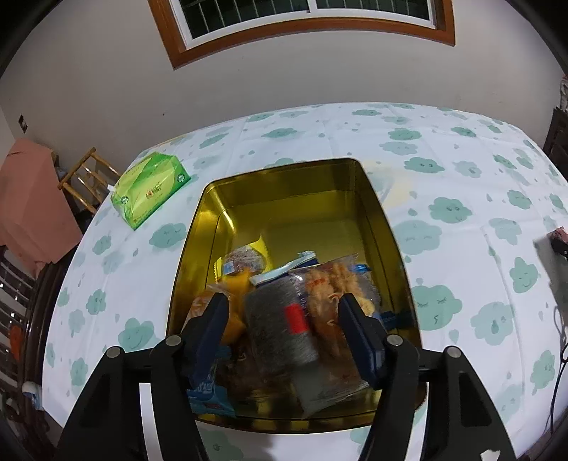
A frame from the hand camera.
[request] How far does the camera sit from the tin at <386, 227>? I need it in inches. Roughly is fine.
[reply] 6 in.
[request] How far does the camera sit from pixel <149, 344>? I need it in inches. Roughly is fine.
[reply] 7 in.
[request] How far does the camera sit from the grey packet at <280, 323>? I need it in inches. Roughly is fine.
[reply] 5 in.
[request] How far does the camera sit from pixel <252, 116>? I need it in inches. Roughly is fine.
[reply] 19 in.
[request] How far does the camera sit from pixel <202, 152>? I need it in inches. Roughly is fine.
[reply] 16 in.
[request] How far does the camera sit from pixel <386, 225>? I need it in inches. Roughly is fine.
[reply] 6 in.
